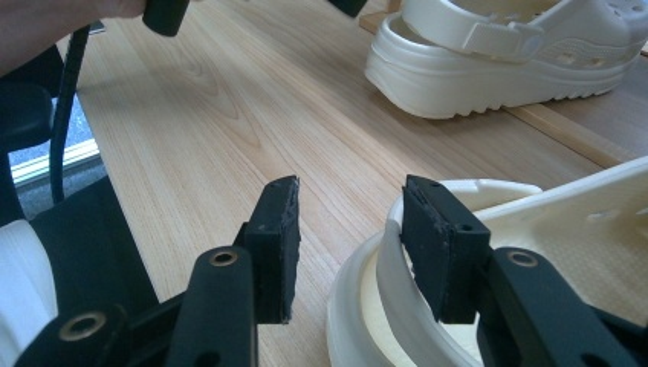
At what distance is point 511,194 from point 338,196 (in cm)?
11.0

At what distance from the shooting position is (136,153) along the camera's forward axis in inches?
9.69

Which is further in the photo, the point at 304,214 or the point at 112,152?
the point at 112,152

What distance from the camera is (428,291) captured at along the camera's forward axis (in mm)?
85

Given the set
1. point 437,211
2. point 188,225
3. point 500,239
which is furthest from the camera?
point 188,225

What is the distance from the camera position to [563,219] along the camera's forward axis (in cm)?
15.8

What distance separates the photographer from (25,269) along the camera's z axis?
0.247 metres

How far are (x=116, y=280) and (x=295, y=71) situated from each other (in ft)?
0.770

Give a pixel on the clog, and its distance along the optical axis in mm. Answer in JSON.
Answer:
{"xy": [579, 239], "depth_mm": 175}

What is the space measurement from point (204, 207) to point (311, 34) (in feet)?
0.812

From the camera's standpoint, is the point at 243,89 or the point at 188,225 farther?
the point at 243,89

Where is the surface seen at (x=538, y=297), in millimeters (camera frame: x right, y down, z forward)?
(39, 20, 59)

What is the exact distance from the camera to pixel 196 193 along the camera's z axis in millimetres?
224

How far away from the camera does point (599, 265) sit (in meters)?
0.176

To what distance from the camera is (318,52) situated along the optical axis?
1.135ft

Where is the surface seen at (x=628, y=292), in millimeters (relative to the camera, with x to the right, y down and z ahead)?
(162, 57, 174)

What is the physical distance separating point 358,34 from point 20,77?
349 millimetres

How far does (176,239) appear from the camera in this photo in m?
0.200
